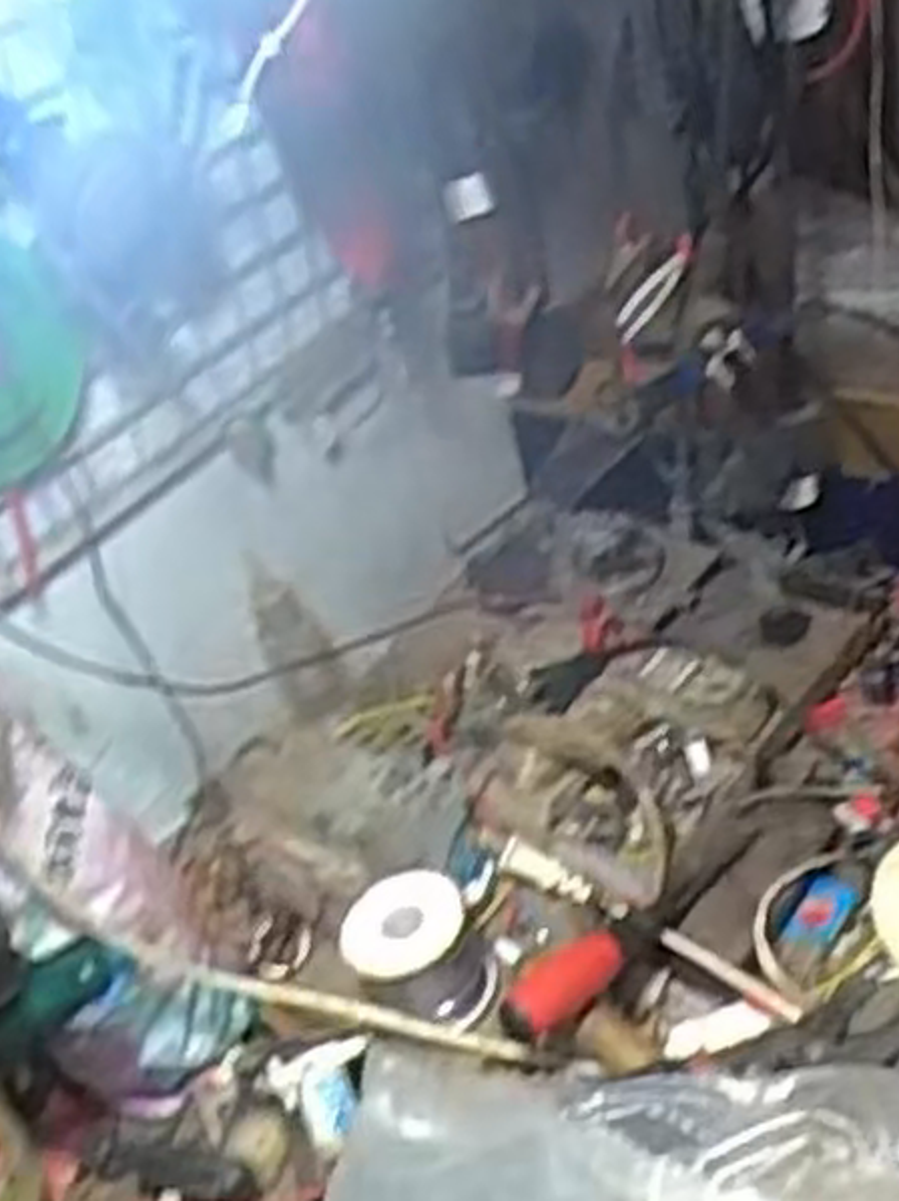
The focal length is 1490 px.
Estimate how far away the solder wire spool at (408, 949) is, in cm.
62.4
